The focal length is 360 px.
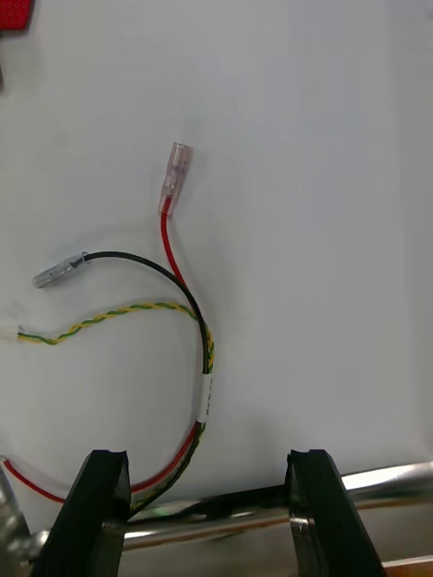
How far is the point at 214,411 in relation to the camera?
15.1cm

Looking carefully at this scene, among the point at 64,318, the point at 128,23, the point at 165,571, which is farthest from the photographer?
the point at 165,571

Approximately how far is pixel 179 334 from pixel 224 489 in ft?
0.27

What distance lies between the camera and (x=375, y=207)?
12.5 centimetres

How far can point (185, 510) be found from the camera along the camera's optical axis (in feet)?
0.54

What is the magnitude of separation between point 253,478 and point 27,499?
4.25 inches

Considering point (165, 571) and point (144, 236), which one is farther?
point (165, 571)

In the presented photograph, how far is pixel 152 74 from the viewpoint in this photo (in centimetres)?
11.1

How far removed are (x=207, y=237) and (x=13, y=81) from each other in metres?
0.08

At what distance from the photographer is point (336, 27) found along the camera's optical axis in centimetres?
10.8

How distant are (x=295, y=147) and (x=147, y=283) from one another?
70 millimetres

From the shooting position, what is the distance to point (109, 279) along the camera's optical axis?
0.13 metres

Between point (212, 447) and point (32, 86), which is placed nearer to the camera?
point (32, 86)

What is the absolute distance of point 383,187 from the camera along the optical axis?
0.12m

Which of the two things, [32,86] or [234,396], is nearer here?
[32,86]

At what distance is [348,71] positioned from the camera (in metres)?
0.11

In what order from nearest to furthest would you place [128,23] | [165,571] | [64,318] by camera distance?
[128,23] → [64,318] → [165,571]

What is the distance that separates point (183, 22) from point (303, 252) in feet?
0.27

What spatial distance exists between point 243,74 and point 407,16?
0.05 meters

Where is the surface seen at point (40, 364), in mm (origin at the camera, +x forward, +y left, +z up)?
(144, 69, -31)

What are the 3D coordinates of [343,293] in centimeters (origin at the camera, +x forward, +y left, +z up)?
(13.5, -5.1, -0.2)

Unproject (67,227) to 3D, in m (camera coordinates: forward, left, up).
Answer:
(0.126, 0.050, 0.022)

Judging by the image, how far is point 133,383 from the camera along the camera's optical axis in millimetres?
147
